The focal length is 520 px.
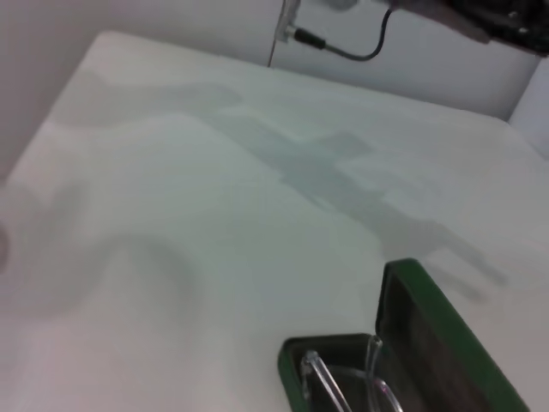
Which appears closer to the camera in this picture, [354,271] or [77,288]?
[77,288]

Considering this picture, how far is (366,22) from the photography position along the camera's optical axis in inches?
27.46

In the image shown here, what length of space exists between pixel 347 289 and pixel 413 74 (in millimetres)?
465

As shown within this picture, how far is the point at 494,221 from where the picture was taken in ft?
1.73

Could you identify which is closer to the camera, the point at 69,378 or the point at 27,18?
the point at 69,378

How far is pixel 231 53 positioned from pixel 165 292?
45.4 centimetres

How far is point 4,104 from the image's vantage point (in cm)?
71.8

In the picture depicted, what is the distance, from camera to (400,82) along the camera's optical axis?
756mm

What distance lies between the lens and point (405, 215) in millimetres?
493

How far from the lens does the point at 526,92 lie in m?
0.74

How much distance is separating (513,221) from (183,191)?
338mm

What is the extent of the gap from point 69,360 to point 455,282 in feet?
0.97

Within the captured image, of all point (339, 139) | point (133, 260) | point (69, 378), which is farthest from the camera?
point (339, 139)

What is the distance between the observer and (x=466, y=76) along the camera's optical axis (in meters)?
0.76

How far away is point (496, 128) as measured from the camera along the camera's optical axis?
29.23 inches

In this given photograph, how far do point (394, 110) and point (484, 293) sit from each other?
342 millimetres

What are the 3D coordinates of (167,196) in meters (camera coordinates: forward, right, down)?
(0.411, -0.089, -0.008)

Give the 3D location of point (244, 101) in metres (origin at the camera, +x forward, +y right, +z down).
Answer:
(0.599, -0.041, -0.122)

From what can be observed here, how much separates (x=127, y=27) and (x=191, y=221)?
15.07 inches

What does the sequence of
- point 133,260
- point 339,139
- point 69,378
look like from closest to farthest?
point 69,378
point 133,260
point 339,139

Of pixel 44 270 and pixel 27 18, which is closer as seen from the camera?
pixel 44 270

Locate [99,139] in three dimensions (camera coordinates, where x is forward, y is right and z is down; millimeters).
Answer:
(450, -155, -59)

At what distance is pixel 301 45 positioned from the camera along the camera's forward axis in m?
0.71
